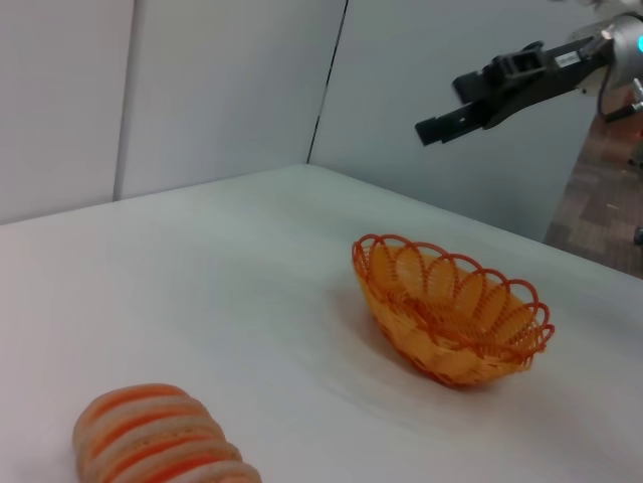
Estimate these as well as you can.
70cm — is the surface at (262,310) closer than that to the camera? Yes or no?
Yes

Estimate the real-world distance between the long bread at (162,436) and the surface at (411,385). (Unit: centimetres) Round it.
20cm

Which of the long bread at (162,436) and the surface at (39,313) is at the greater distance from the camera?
The surface at (39,313)

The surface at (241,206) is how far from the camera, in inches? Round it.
26in

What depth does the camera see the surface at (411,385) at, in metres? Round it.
0.40m

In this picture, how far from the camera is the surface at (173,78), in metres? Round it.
0.59m

